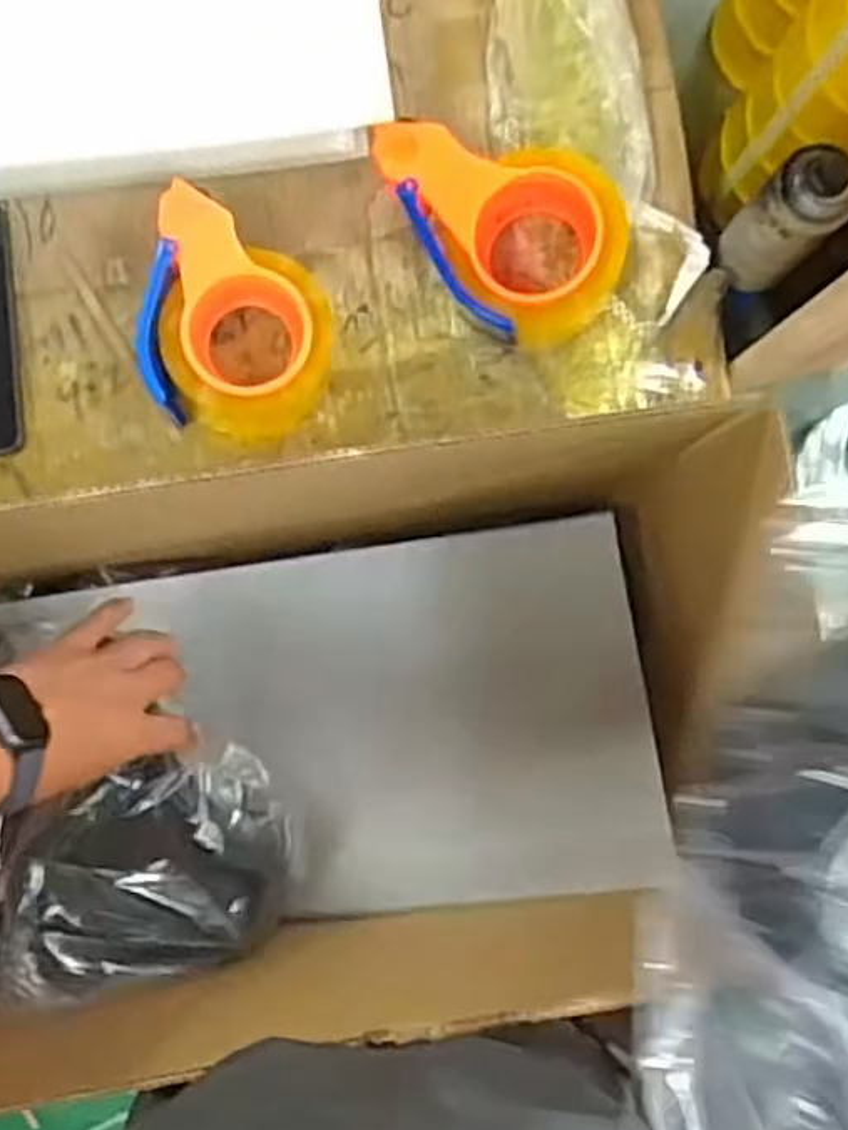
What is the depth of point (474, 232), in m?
0.633
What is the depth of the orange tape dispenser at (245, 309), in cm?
67.1
